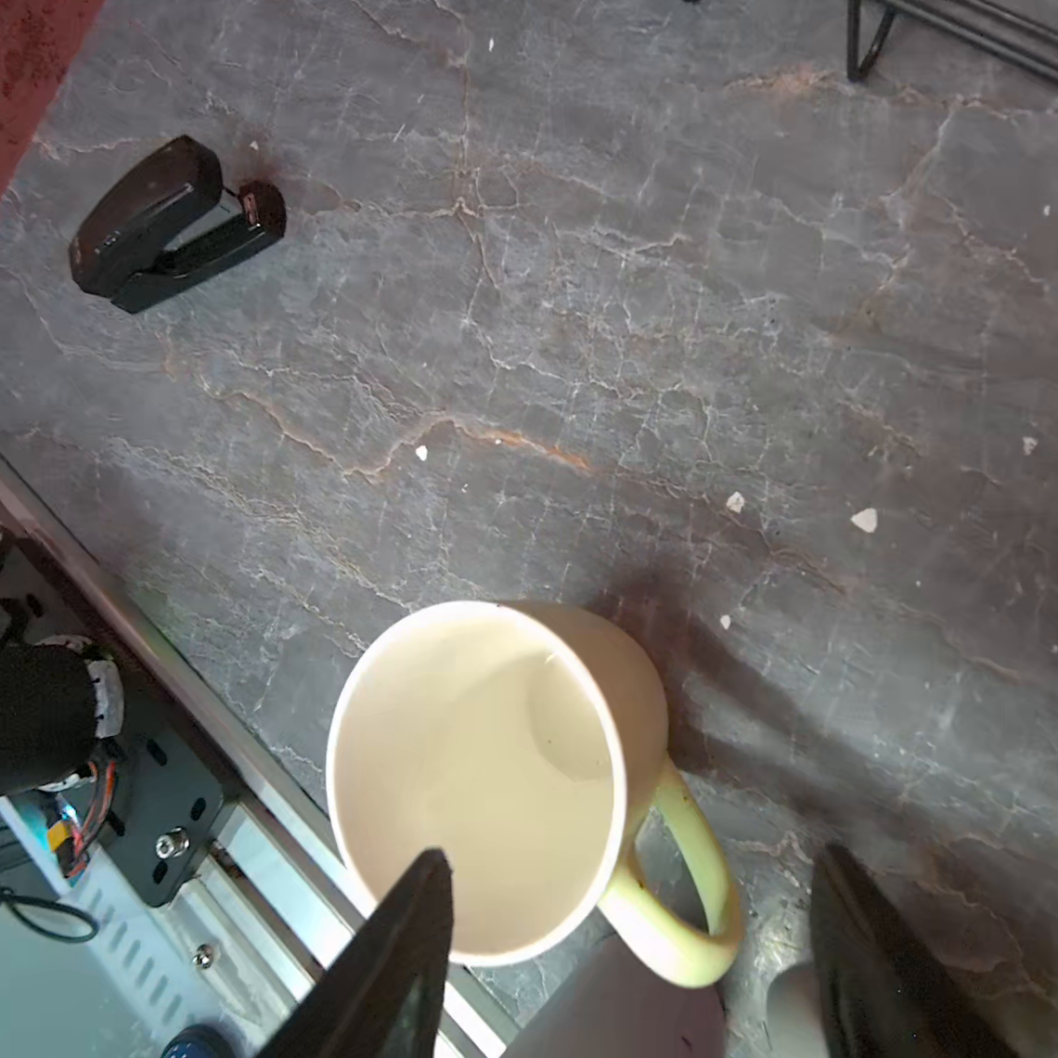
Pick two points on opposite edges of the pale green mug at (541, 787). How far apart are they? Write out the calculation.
Actual span ≈ 11.6 cm
Edge pixels: (326, 764), (696, 804)
Span in pixels = sqrt((696 - 326)^2 + (804 - 764)^2) = 372 px
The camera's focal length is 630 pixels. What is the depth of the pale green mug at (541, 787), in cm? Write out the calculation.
Depth = focal length * actual span / span in pixels = 630 * 11.6 / 372 = 19.6 cm
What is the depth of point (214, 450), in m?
0.321
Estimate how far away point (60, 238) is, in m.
0.365
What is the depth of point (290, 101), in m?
0.326
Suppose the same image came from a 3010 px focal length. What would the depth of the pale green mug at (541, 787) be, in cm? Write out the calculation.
Depth = focal length * actual span / span in pixels = 3010 * 11.6 / 372 = 93.9 cm
